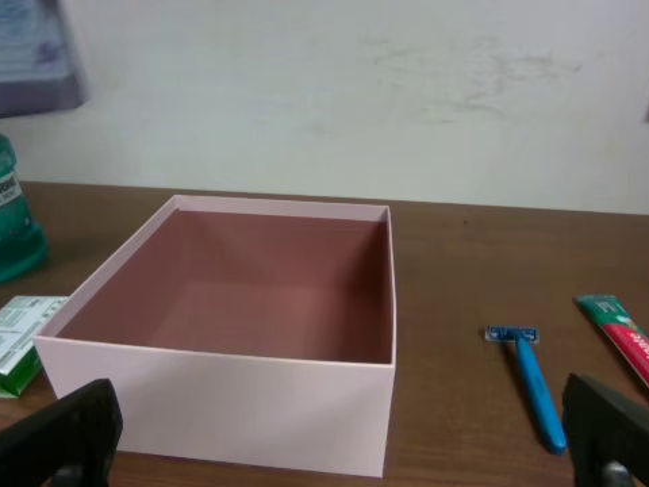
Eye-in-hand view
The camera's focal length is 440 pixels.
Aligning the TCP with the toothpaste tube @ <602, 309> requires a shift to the right.
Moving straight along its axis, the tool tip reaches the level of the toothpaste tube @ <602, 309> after 10.3 inches.
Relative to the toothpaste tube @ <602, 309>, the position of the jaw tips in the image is lower.
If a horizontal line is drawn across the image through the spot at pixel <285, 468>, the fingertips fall above it.
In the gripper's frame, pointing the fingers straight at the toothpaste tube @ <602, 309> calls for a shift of 9.5 inches to the right and 5.7 inches down.
